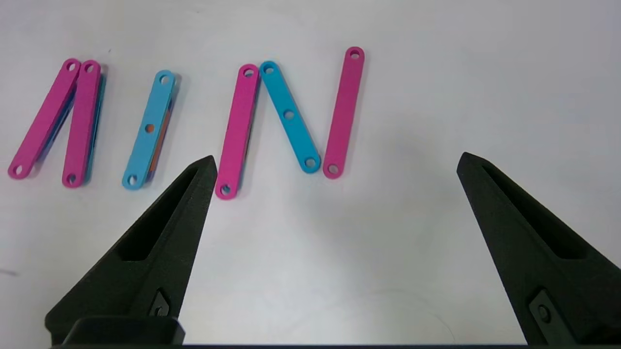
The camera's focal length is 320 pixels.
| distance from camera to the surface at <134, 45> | 32.6 cm. |
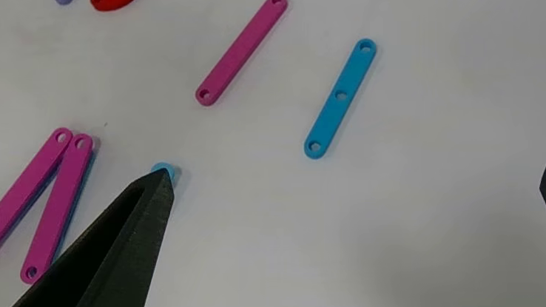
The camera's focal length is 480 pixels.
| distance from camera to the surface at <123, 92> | 45.6 cm. |
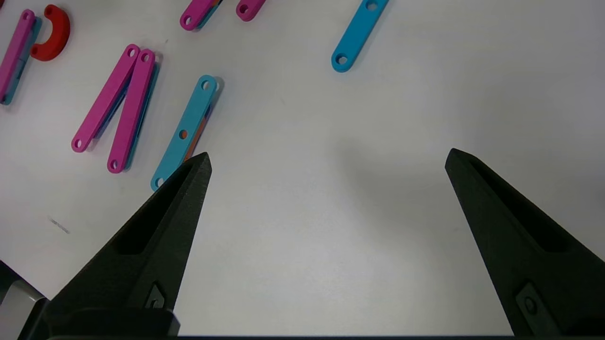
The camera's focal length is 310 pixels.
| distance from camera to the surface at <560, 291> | 6.6 cm. |
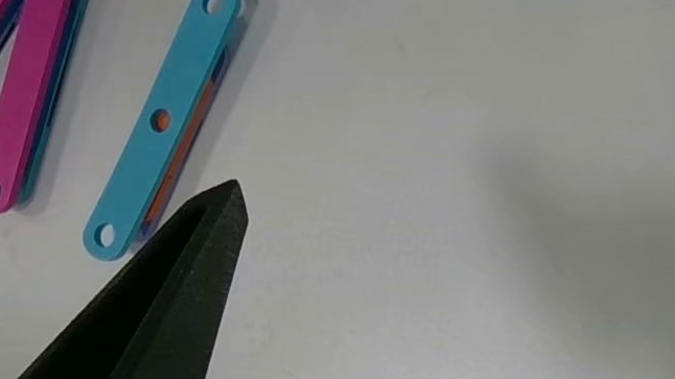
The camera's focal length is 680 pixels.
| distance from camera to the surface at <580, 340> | 21.6 cm. |
